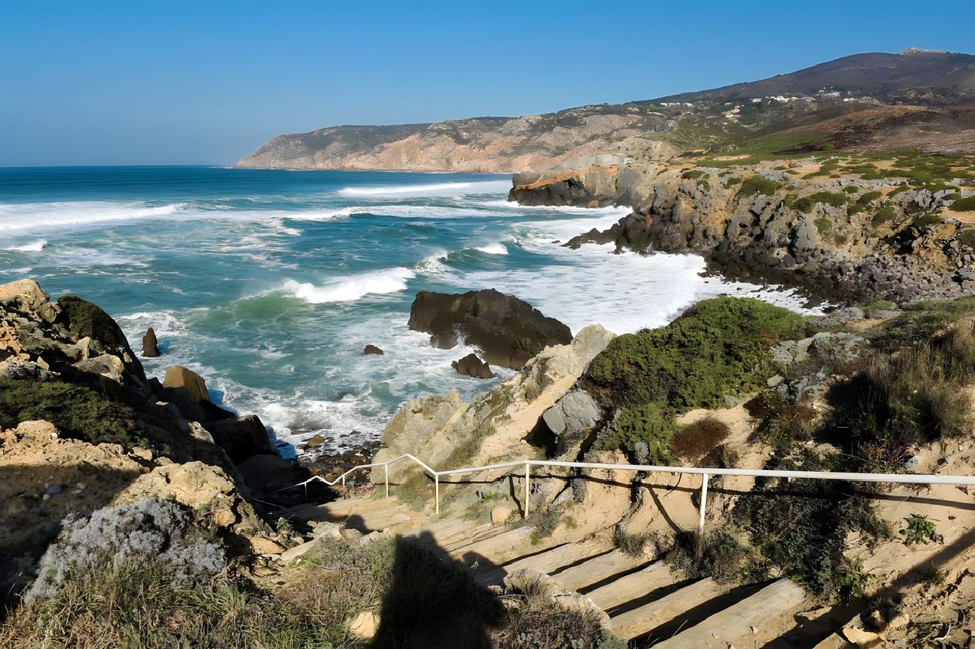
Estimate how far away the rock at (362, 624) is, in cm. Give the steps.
Opposite edges: (348, 624), (379, 624)
True size ≈ 24.5 cm
Size in pixels = 379 − 348 = 31 px
Focal length ≈ 570 px
Distance from the camera = focal length × true size ÷ size in pixels = 570 × 24.5 ÷ 31 = 450.5 cm
